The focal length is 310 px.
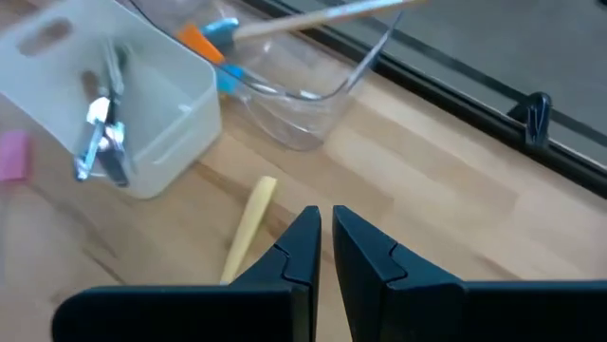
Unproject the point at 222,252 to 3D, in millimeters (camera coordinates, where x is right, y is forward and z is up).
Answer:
(-76, 292, -79)

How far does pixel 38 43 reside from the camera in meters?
0.316

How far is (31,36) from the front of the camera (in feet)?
0.997

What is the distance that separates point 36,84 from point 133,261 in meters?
0.218

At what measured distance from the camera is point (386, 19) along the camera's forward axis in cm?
30.9

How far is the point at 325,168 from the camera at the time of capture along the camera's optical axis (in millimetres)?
336

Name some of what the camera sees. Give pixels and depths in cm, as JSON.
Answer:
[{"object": "dish", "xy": [143, 105], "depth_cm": 35.6}, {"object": "yellow-handled knife", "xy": [248, 226], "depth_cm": 29.6}, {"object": "metal utensil", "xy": [102, 138], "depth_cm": 25.2}]

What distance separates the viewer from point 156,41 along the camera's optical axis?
0.321m

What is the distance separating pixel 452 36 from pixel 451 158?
1640mm

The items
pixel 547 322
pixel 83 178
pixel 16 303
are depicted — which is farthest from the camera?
pixel 16 303

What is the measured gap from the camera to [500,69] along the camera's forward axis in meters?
1.591

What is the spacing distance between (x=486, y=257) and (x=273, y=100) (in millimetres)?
283

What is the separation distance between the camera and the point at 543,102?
0.349m

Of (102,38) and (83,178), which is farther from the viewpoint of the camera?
(102,38)

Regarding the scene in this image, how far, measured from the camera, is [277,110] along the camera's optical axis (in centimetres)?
36.4

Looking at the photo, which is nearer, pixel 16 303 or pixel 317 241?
pixel 317 241

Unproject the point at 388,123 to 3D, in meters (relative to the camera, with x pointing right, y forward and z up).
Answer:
(0.101, 0.366, 0.054)

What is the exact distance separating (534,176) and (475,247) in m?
0.120
